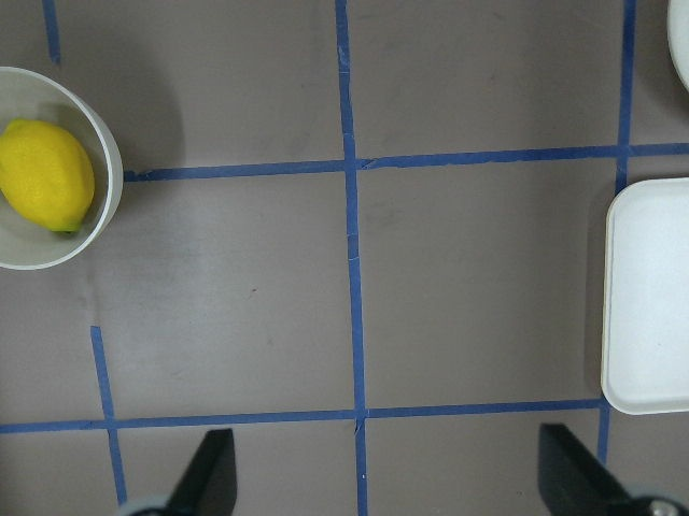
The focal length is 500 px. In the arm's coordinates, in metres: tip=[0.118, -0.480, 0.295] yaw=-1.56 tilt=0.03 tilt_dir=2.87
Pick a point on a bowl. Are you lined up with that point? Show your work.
Bowl: pixel (29, 96)
Where the gripper would land: (363, 274)
Error right in the picture ≈ -0.272 m
Error up in the picture ≈ 0.162 m
Picture right, in the arm's axes = (cos(yaw), sin(yaw)) = (cos(-1.56), sin(-1.56)) = (0.011, -1.000)
Picture up, in the arm's axes = (-sin(yaw), cos(yaw)) = (1.000, 0.011)
Move = error right · picture right + error up · picture up = -0.272 · (0.011, -1.000) + 0.162 · (1.000, 0.011) = (0.159, 0.274) m
Target = tip + move = (0.118, -0.480) + (0.159, 0.274) = (0.277, -0.206) m
Distance to move = √(0.159² + 0.274²) = 0.317 m
Lined up (within 0.02 m)? 0.317 ≥ 0.02, so no
